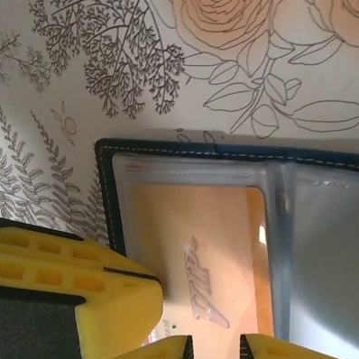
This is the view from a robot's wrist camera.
How far to go forward till I'm level with the yellow-orange card located at (x=207, y=260) (metres)? 0.03
